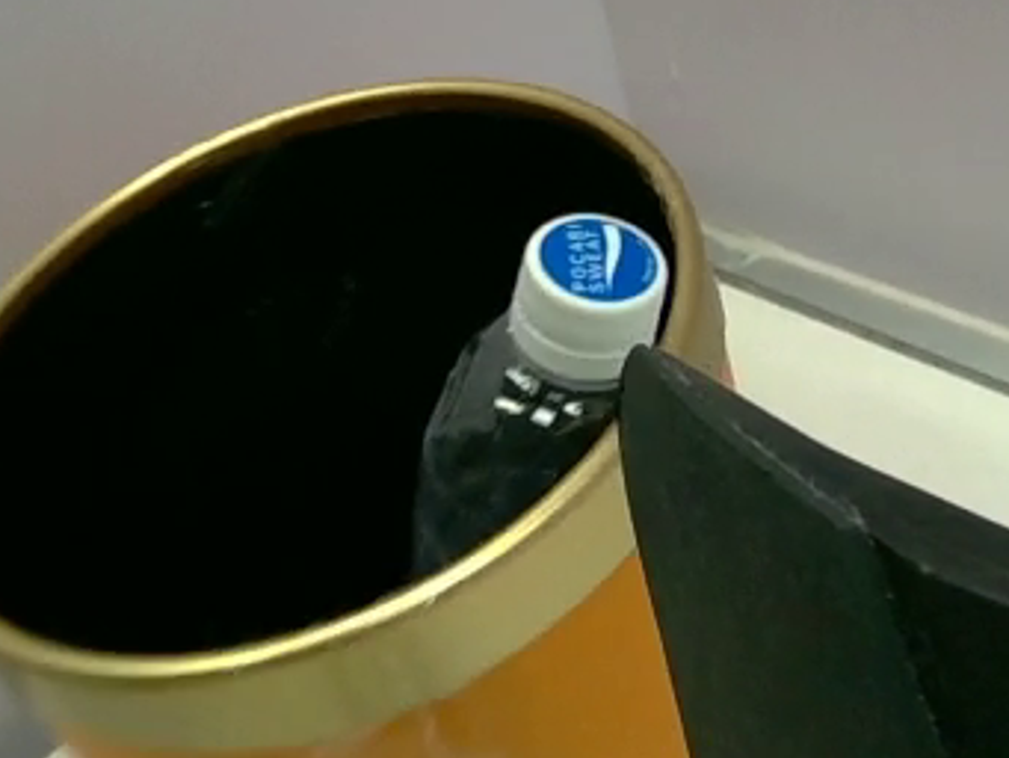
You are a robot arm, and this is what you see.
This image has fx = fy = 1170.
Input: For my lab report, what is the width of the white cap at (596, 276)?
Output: 30 mm
